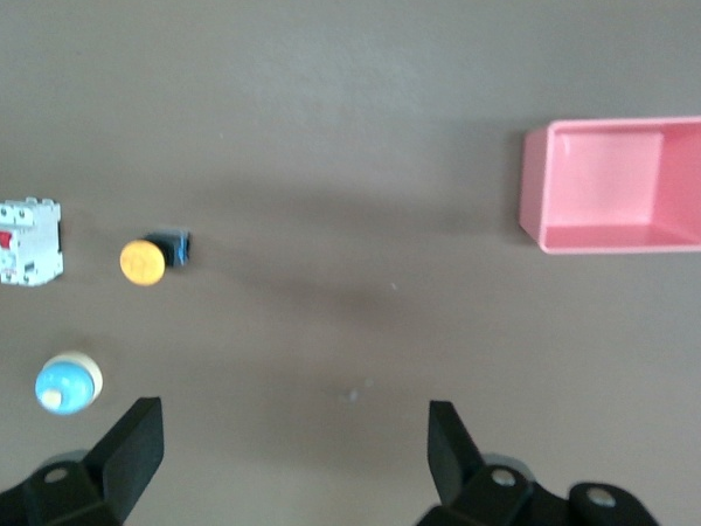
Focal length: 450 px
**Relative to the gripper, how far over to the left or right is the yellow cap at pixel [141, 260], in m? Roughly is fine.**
left 0.15m

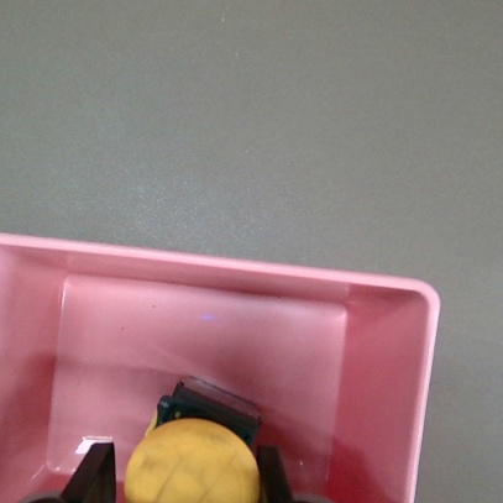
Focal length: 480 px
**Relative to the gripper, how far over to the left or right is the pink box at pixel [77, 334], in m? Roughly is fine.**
left 0.05m

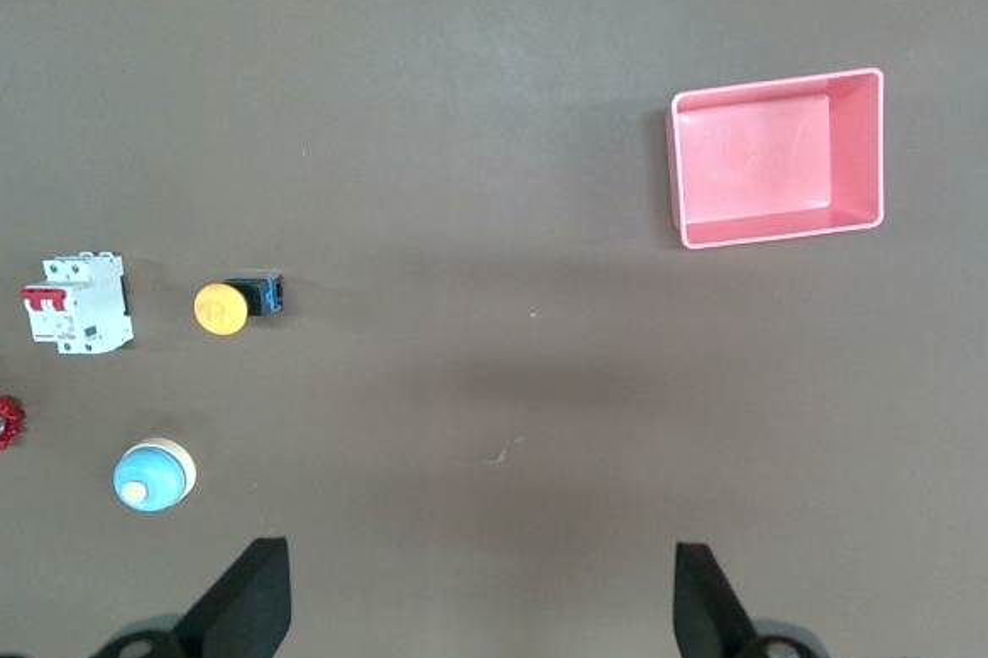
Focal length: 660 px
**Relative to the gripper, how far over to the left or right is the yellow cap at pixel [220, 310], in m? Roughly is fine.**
left 0.22m

